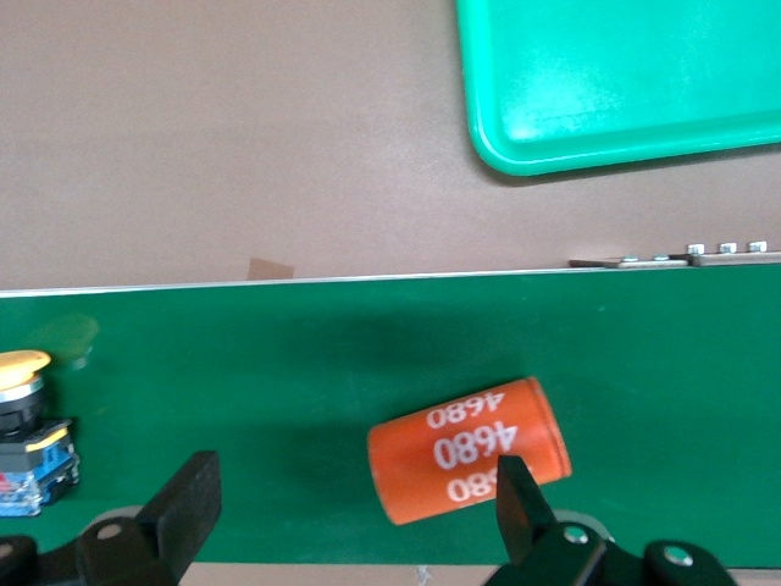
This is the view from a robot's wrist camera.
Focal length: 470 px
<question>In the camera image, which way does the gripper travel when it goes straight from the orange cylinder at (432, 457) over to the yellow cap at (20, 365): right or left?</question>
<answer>Left.</answer>
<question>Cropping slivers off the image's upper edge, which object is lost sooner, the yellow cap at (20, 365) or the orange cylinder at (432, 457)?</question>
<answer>The yellow cap.</answer>
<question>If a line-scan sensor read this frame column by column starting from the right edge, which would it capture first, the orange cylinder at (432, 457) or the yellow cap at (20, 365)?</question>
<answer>The orange cylinder.</answer>
